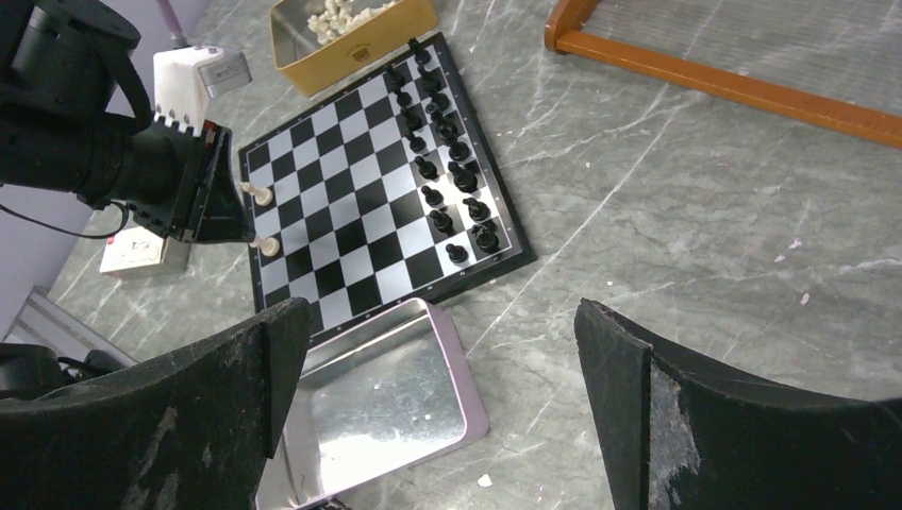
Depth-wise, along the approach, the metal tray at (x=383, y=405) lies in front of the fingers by 7 centimeters.
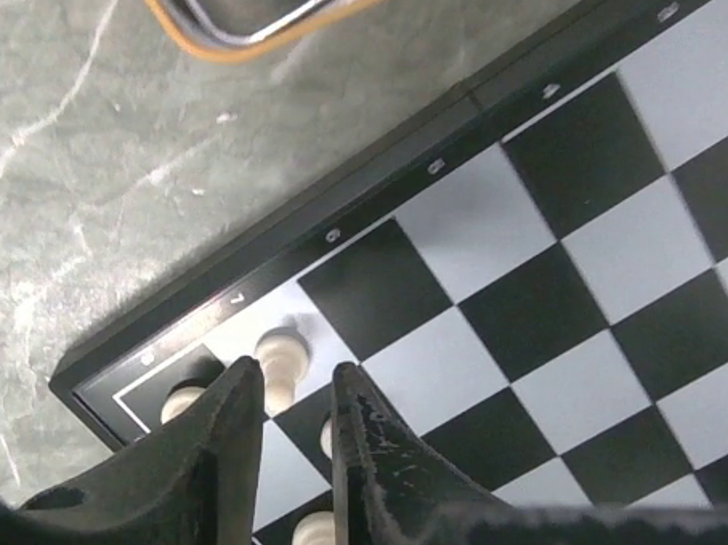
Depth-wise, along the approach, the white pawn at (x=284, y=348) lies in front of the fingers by 3 centimeters.
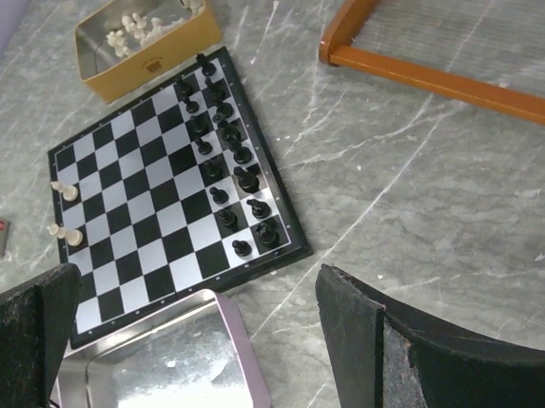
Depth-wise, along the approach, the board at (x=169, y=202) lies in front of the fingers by 23 centimeters.
